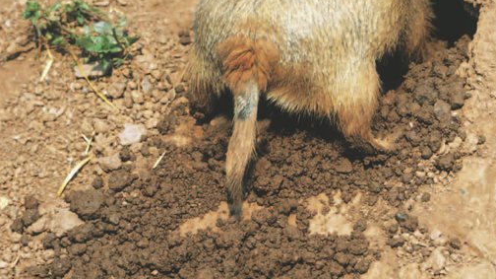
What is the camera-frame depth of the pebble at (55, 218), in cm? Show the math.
Opposite edges: (26, 230), (83, 222)
Actual size parallel to the image plane ≈ 26.3 cm
Apparent size = √((83 − 26)² + (230 − 222)²) = 58 px
Focal length ≈ 880 px
Distance = focal length × actual size ÷ apparent size = 880 × 26.3 ÷ 58 = 399.0 cm
